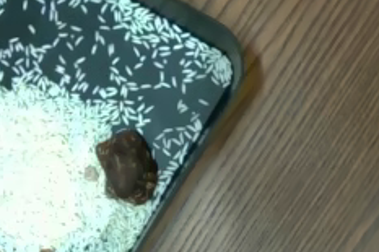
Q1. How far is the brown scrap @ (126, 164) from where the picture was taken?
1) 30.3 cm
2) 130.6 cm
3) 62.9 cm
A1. 1) 30.3 cm

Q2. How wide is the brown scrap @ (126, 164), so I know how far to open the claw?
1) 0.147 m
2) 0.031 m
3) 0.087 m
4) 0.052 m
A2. 2) 0.031 m

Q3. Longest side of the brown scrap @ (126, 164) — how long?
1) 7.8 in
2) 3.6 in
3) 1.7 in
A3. 3) 1.7 in

